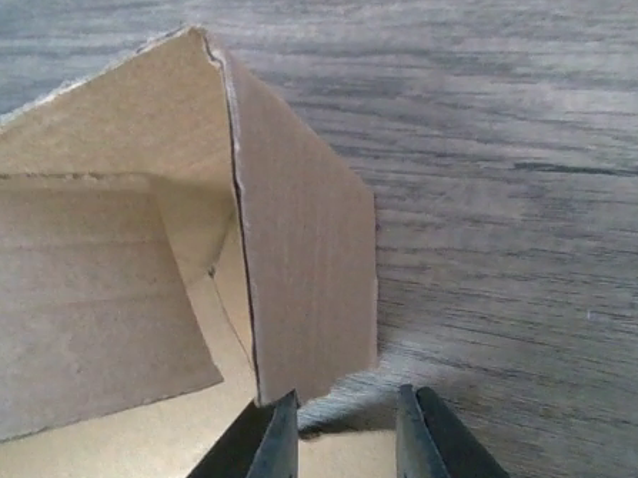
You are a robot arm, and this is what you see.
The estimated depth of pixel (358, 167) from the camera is 15.9 centimetres.
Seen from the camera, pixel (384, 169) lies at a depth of 15.7 centimetres.
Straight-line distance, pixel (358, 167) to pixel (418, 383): 6.1 centimetres.
